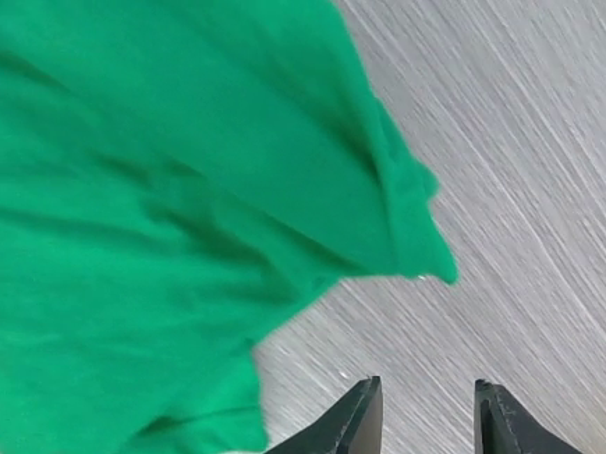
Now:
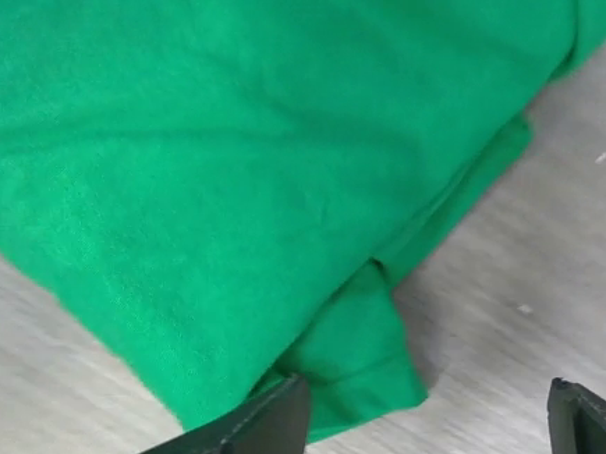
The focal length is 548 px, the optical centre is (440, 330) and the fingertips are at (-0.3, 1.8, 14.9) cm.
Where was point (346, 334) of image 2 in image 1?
[207, 386]
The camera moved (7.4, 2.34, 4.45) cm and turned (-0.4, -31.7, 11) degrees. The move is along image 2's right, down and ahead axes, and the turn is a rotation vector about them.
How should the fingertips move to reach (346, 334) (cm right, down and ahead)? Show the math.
Match in image 1: (207, 386)
Lens distortion: small
Corrected for the turn = (207, 386) rotated by (0.4, 31.7, -11) degrees = (535, 391)
Disparity in x = 535 - 346 = 189 px
Pixels from centre = 535 - 440 = 95 px
Depth = (focal length * move right - pixels from centre * move ahead) / disparity = (548 * 7.4 - 95 * 4.45) / 189 = (4055.2 - 422.75) / 189 = 3632.45 / 189 = 19.2 cm
Right of the camera = (x - centre x) * depth / focal length = (346 - 440) * 19.2 / 548 = -3.3 cm
Down from the camera = (y - centre y) * depth / focal length = (334 - 330) * 19.2 / 548 = 0.1 cm
From the fingertips = (right, down, depth) - fingertips = (-3.3, 0.1, 19.2) - (-0.3, 1.8, 14.9) = (-3.0, -1.7, 4.3) cm
If I closed now, would that point be between the fingertips? no
